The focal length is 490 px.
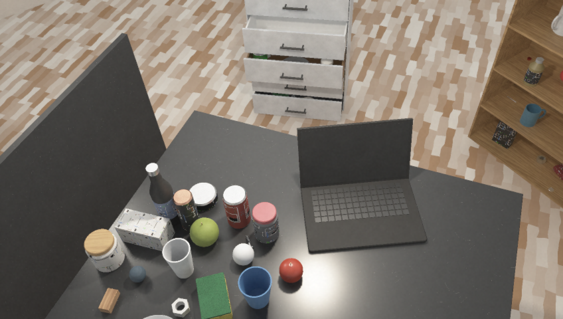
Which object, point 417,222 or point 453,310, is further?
point 417,222

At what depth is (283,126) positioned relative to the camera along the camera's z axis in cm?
274.9

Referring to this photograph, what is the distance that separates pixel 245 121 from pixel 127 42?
1258mm

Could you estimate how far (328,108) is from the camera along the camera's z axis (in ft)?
8.814

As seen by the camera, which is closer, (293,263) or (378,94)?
(293,263)

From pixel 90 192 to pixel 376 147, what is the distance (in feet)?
3.023

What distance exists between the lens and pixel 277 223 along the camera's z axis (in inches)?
51.51

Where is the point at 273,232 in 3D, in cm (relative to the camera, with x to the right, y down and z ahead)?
(-2.2, 19.3, 130.6)

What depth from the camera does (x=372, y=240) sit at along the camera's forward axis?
131.9 centimetres

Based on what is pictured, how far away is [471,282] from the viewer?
1240mm

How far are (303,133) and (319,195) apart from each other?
197 mm

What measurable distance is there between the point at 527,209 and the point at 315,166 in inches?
55.69

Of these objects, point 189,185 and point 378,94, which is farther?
point 378,94

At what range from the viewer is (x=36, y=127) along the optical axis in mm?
1306

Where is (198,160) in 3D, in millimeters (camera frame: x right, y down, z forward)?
(-263, 3, 1551)

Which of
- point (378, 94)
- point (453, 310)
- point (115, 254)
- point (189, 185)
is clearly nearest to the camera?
point (453, 310)

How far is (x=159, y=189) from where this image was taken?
4.182 ft

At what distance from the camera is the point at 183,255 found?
1293mm

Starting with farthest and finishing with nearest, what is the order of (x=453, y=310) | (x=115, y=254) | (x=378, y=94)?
(x=378, y=94) → (x=115, y=254) → (x=453, y=310)

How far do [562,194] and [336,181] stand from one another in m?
1.497

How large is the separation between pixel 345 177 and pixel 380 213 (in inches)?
5.78

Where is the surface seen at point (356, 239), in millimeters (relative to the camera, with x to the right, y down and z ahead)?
(203, 216, 1324)

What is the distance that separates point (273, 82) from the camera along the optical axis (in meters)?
2.526
